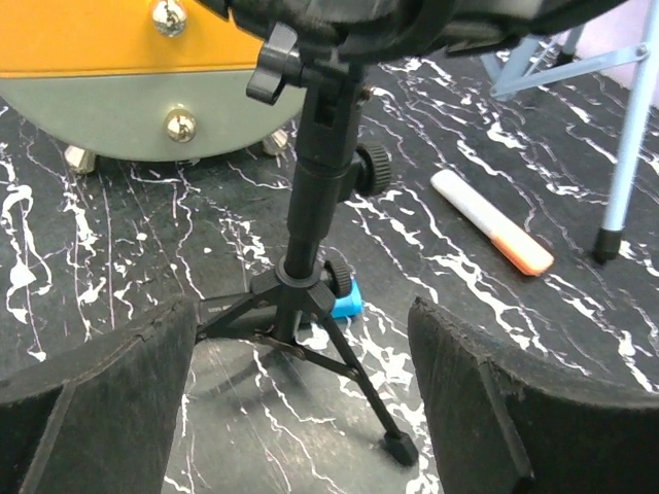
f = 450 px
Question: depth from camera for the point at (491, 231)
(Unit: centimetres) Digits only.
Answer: 36.3

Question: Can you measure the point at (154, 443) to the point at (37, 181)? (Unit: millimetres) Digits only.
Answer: 302

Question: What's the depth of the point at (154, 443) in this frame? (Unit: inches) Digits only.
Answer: 4.3

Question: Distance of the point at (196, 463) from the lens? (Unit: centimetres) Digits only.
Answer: 23.5

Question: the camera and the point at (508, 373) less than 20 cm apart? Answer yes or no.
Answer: yes

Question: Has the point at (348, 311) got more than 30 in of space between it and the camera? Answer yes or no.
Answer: no

